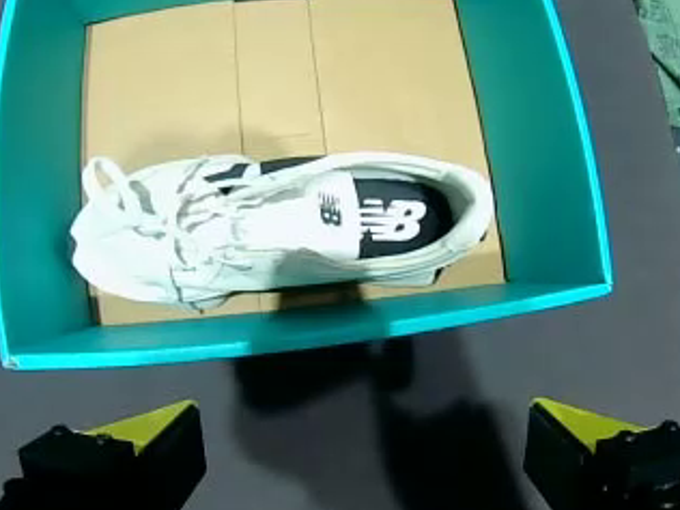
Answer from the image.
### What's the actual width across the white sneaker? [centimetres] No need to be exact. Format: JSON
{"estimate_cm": 7}

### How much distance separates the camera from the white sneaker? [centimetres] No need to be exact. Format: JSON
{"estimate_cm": 26}

